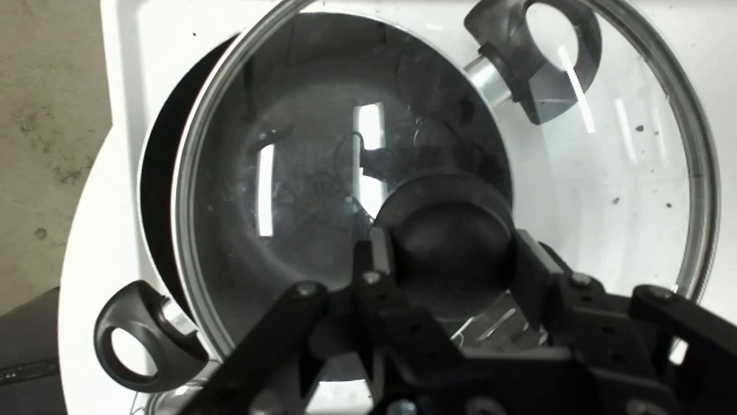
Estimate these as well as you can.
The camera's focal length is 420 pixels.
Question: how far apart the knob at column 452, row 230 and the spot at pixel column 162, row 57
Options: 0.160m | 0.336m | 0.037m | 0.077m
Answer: 0.336m

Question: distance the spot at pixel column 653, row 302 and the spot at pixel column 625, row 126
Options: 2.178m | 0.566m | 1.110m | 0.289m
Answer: 0.289m

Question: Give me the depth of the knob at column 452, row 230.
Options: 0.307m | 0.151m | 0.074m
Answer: 0.151m

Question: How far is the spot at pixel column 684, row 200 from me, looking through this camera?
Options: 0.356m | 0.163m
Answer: 0.356m

